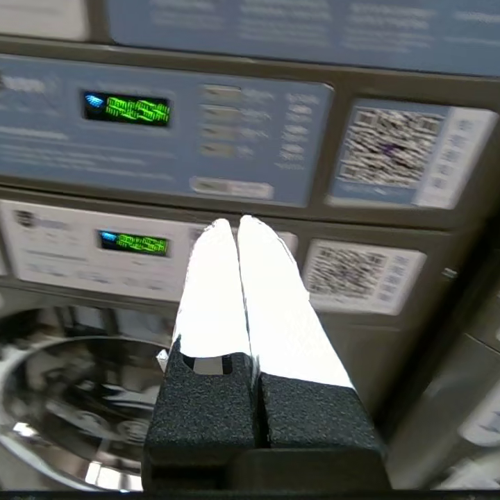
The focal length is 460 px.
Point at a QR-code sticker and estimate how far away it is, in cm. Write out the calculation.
Pixel: (389, 136)
Endpoints: (345, 141), (431, 152)
Size in pixels = √((431 - 345)² + (152 - 141)²) = 87 px
Real size ≈ 6.7 cm
Distance = focal length · real size / size in pixels = 460 · 6.7 / 87 = 35.4 cm
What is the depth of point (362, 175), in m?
0.365
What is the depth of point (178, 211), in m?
0.403
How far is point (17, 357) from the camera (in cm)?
61.4
